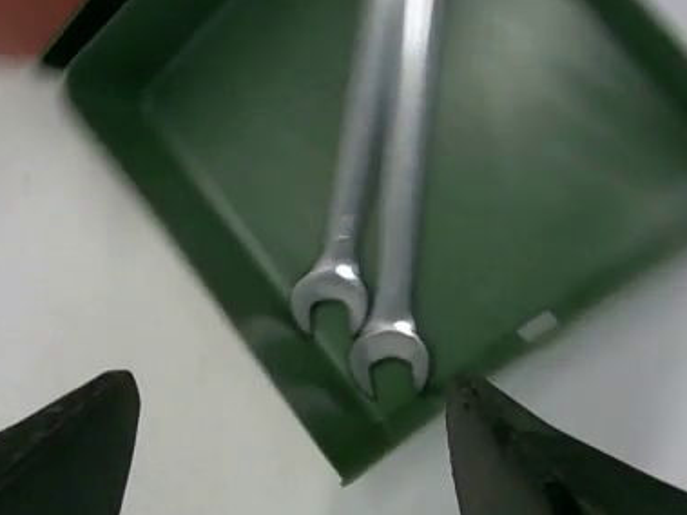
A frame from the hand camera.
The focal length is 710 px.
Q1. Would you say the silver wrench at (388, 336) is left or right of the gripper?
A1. right

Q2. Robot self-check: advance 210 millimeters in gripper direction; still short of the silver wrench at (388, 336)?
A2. no

